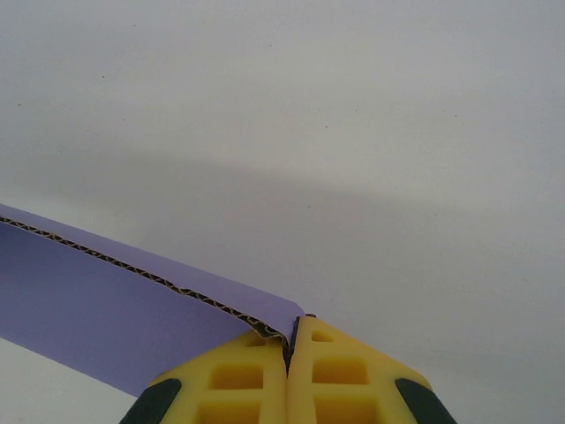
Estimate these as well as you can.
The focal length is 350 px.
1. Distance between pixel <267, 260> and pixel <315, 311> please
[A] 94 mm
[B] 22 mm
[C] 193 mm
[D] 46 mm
[D] 46 mm
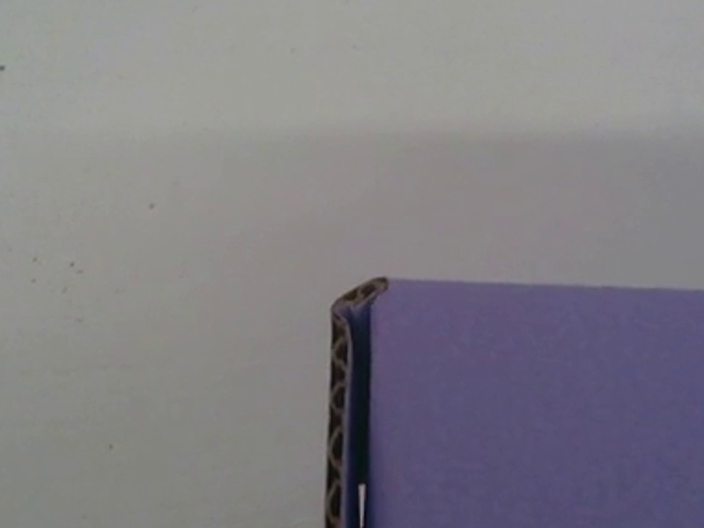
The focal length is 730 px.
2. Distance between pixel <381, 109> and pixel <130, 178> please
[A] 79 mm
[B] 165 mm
[A] 79 mm
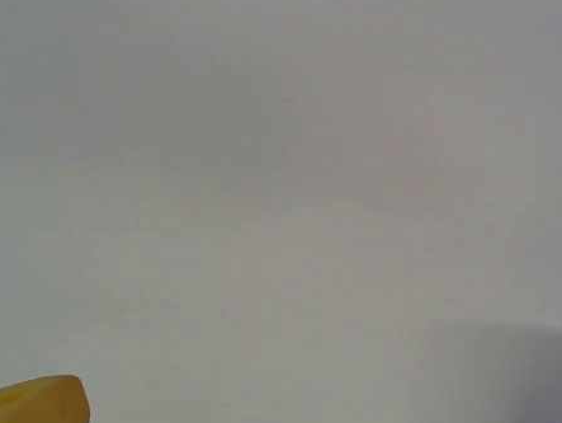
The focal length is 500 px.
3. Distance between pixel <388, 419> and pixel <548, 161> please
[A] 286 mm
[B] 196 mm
[B] 196 mm
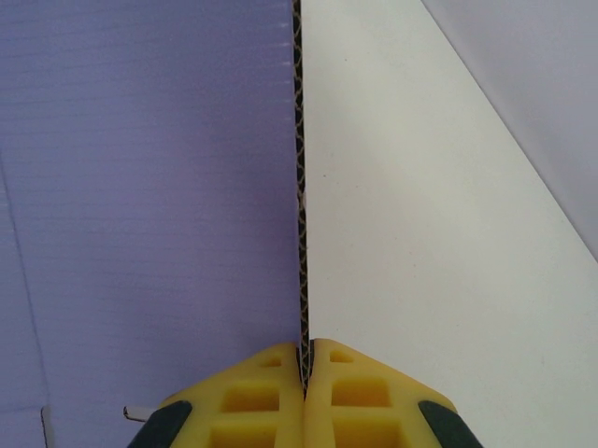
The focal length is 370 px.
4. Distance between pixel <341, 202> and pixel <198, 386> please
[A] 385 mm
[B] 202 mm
[B] 202 mm
